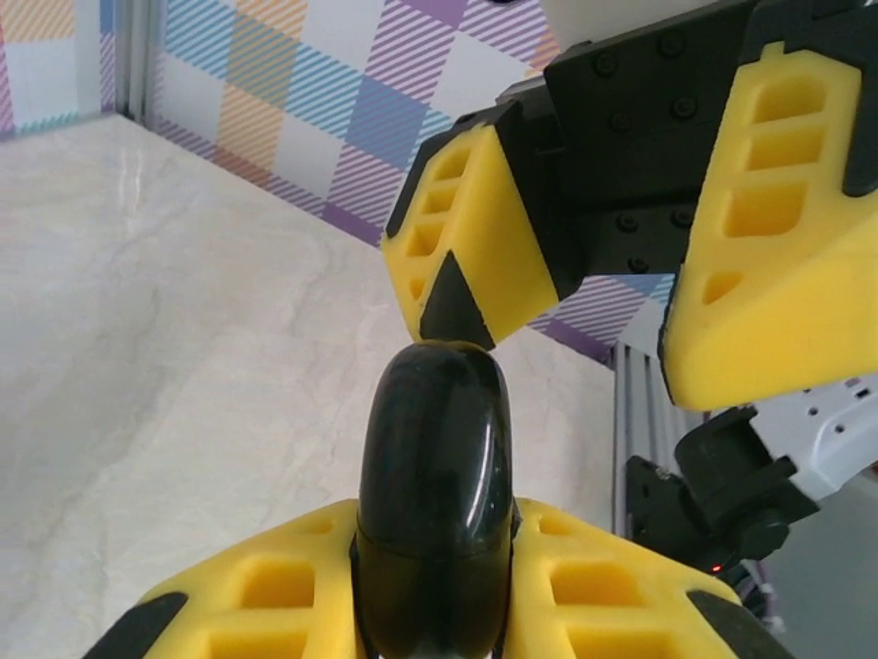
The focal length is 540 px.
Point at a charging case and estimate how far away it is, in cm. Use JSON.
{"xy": [434, 467], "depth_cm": 6.4}
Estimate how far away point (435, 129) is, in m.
0.658
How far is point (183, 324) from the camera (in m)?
0.463
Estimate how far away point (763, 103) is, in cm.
9.4
